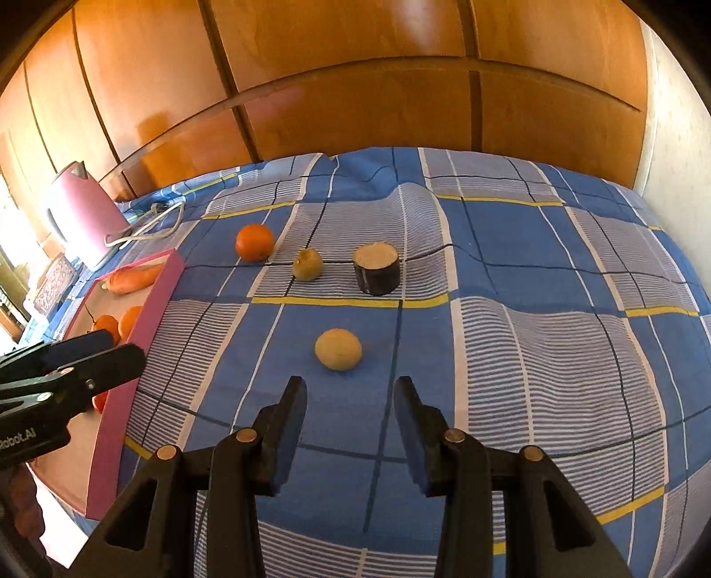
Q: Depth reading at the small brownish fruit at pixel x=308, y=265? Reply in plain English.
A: Somewhere near 0.219 m.
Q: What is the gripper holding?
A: Nothing, it's empty.
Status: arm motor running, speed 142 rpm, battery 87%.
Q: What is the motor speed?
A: 142 rpm
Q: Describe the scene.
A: A black gripper is open above a surface covered with a blue and grey checked cloth with yellow lines. Several round, fruit-like items and a short dark cylinder with a pale top lie on the cloth, and a pink-rimmed tray on the left holds orange and red items. A pink kettle-like object stands at the back left, in front of curved wooden panels.
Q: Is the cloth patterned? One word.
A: Yes
